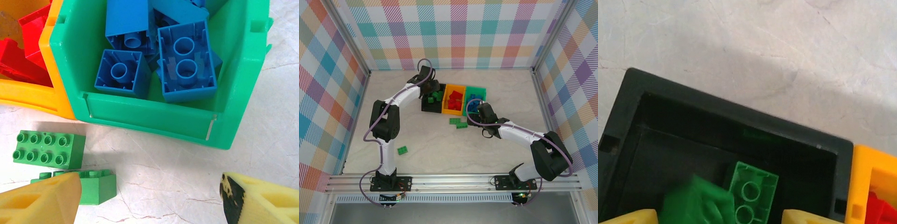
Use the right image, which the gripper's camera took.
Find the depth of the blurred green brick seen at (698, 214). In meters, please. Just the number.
0.146
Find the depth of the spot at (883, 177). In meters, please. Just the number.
0.155
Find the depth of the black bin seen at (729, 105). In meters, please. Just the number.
0.126
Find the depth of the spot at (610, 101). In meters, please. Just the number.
0.177
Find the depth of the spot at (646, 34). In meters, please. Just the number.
0.197
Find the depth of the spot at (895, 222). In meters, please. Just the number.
0.183
